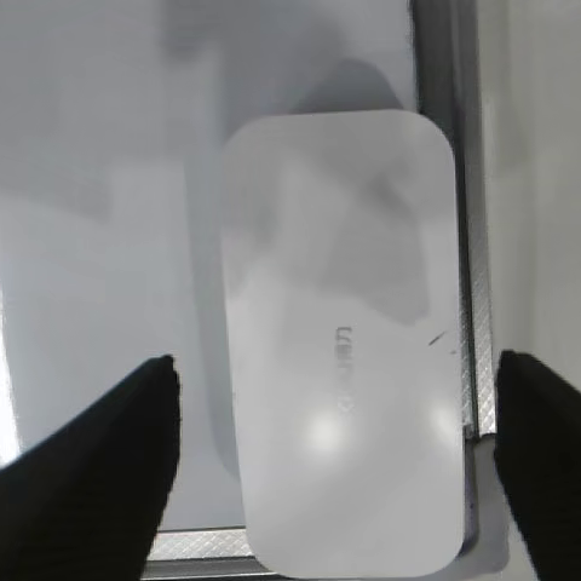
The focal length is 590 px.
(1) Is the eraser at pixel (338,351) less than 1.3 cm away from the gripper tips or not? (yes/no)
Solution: No
